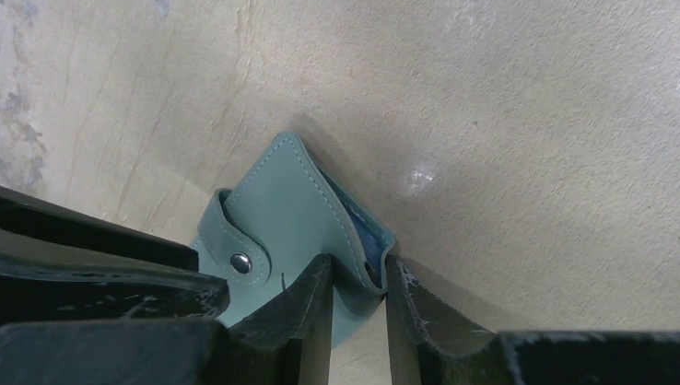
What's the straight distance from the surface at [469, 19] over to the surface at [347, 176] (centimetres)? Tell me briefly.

The straight-line distance between the surface at [469, 19] and the surface at [347, 176] is 6.9 centimetres.

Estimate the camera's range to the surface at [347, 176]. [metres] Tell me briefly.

The distance from the camera to the surface at [347, 176] is 0.156 metres.

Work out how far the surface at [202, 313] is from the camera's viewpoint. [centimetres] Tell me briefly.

The camera sees the surface at [202, 313] at a depth of 13.9 centimetres.

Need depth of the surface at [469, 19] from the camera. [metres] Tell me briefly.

The surface at [469, 19] appears at a camera distance of 0.120 metres.

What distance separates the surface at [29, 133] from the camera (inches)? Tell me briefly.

The surface at [29, 133] has a depth from the camera of 10.5 inches.

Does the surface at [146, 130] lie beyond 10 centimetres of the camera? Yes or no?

Yes.

